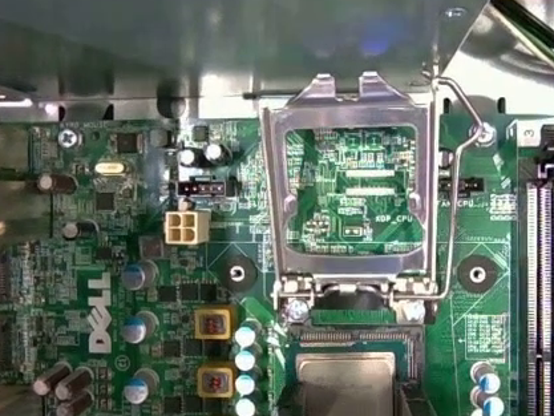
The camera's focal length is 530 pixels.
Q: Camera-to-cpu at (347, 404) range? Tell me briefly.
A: Roughly 160 mm.
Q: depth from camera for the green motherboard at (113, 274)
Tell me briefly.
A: About 178 mm.
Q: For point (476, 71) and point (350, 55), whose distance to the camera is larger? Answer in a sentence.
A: My answer is point (476, 71).
